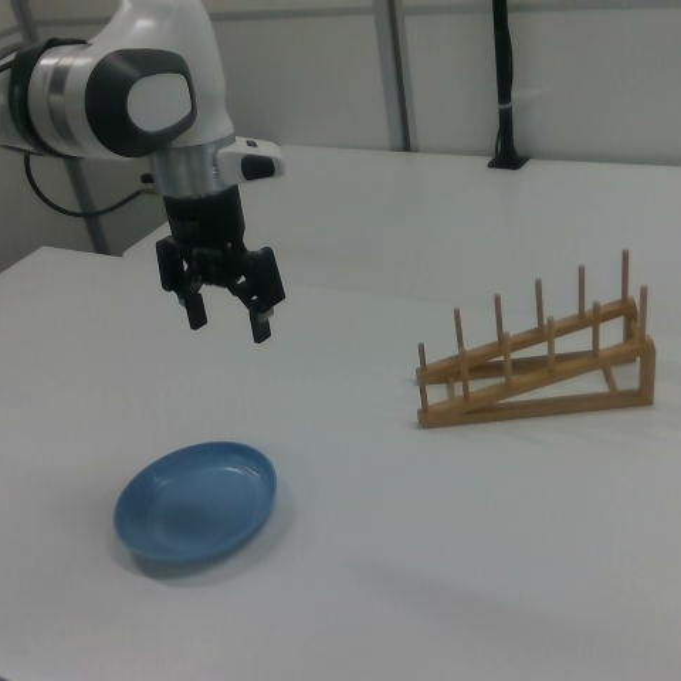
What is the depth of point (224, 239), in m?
0.86
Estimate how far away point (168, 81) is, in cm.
73.5
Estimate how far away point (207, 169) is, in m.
0.82
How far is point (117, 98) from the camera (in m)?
0.70
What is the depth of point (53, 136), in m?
0.74
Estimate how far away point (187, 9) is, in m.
0.77
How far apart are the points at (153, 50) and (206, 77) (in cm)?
6.1
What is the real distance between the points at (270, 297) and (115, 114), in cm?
24.5
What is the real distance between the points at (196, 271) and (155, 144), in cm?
17.8
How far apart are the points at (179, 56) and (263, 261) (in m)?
0.21
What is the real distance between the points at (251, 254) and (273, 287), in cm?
4.5
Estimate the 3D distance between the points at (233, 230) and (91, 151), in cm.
16.9
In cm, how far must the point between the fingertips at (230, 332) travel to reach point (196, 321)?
4.5
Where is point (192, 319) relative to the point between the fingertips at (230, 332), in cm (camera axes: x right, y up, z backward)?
-4.4, 1.4, -0.8
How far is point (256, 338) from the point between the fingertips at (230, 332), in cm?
4.8
